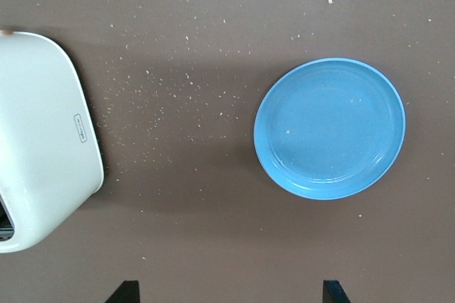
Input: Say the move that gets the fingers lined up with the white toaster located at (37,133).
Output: 8.6 inches left / 3.4 inches up.
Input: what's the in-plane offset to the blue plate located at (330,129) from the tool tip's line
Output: 4.6 inches right / 3.7 inches up.
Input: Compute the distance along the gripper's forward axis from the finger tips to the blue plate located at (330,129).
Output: About 10.7 inches.
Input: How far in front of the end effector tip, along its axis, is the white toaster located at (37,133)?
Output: About 6.8 inches.
